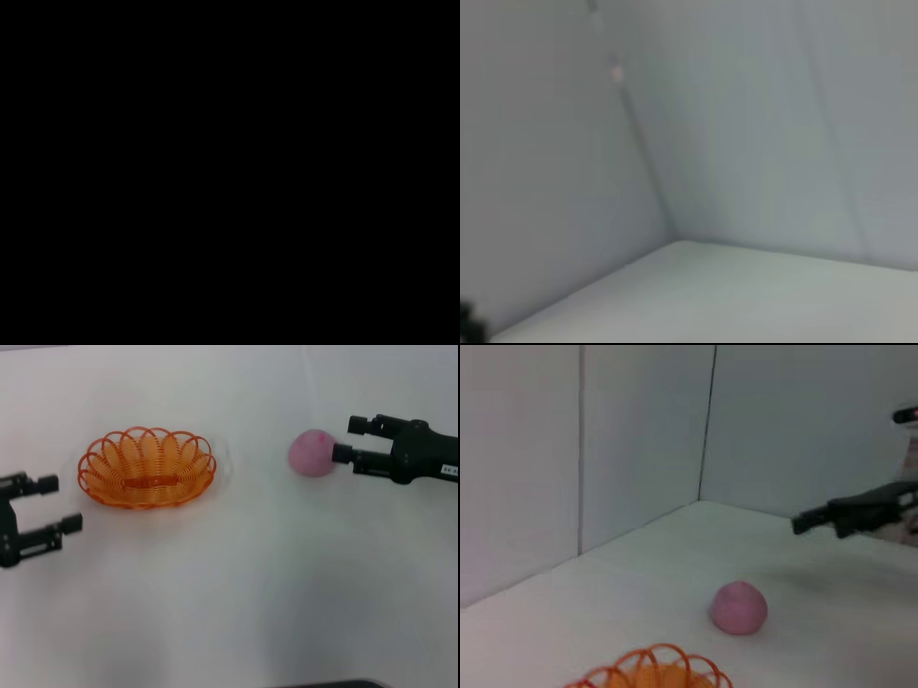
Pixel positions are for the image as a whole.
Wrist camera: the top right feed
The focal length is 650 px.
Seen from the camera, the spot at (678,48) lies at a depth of 33 inches.
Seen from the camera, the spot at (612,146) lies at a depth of 39 inches.
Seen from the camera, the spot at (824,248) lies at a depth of 30 inches.
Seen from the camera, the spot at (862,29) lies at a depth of 23 inches.
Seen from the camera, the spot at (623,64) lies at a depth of 38 inches.
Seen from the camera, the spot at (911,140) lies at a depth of 23 inches.
